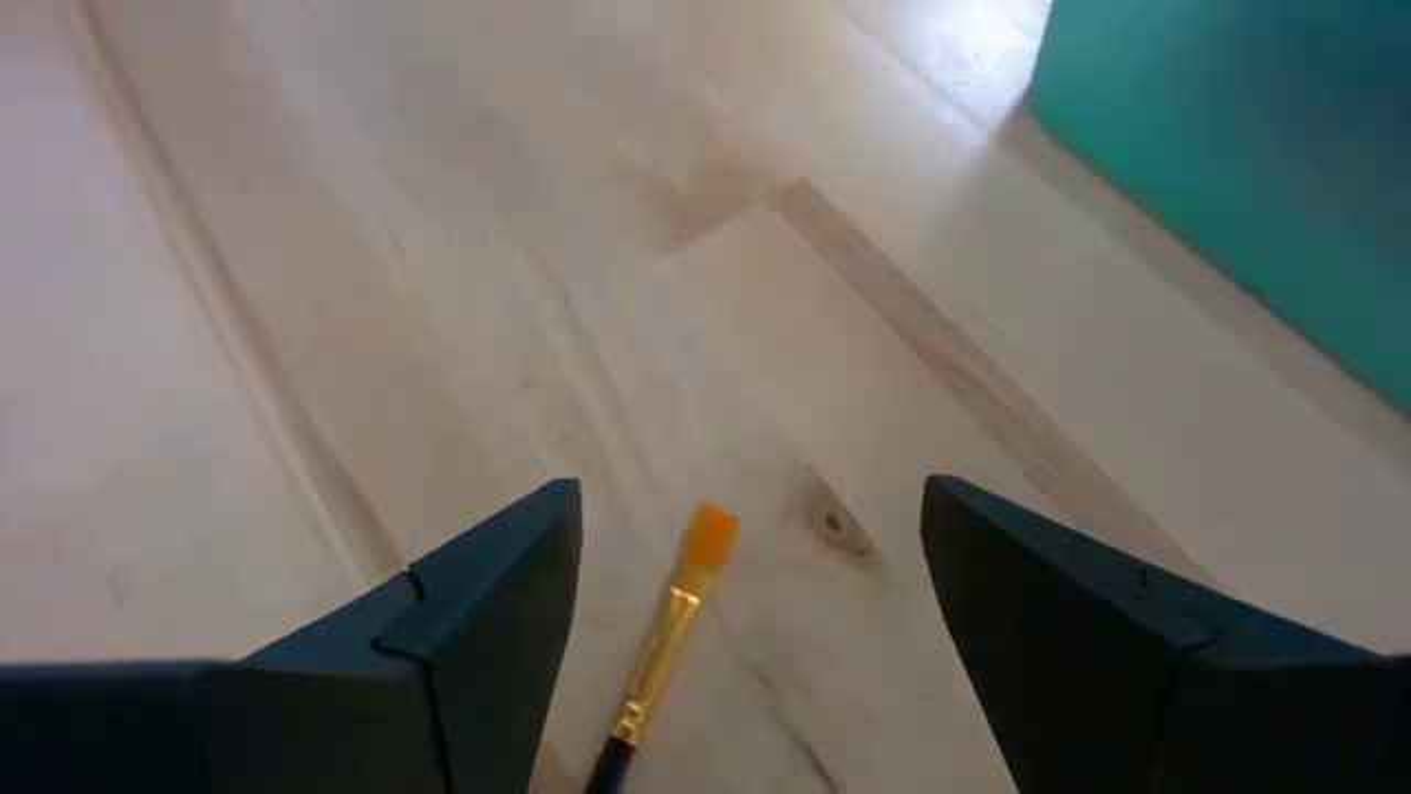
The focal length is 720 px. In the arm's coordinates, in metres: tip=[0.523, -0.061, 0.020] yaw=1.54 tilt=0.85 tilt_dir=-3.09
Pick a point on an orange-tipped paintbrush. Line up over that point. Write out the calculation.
Orange-tipped paintbrush: pixel (666, 629)
Spot straight below the gripper: (769, 552)
Offset right in the image ≈ -0.018 m
Offset up in the image ≈ -0.014 m
Image right, in the arm's axes = (cos(yaw), sin(yaw)) = (cos(1.54), sin(1.54)) = (0.031, 1.000)
Image up, in the arm's axes = (-sin(yaw), cos(yaw)) = (-1.000, 0.031)
Move = offset right × image right + offset up × image up = -0.018 × (0.031, 1.000) + (-0.014) × (-1.000, 0.031) = (0.013, -0.018) m
New position = tip + move = (0.523, -0.061) + (0.013, -0.018) = (0.536, -0.079) m
Length of the move = √(0.013² + (-0.018)²) = 0.022 m
Already lined up (within 0.02 m)? 0.022 ≥ 0.02, so no
